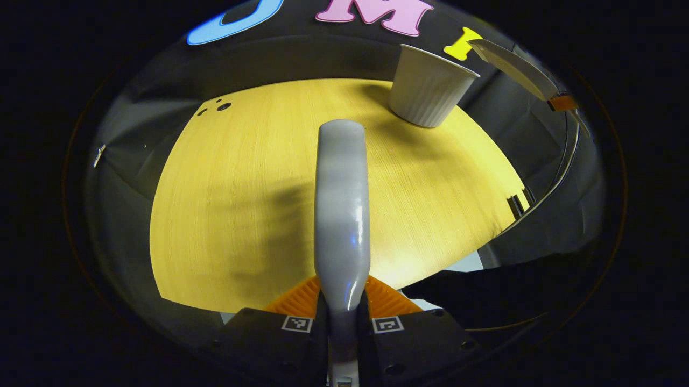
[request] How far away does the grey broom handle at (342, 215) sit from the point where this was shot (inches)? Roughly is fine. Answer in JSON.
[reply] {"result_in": 4}
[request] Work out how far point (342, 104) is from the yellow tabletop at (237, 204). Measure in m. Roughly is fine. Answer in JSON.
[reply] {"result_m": 0.38}
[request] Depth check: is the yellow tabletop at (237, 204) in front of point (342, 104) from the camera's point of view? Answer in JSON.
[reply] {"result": true}
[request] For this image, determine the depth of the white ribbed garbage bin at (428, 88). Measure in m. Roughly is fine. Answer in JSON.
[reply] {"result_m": 0.28}
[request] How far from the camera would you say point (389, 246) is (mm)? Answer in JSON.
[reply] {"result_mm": 251}
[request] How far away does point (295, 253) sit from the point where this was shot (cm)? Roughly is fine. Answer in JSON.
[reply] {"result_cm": 23}
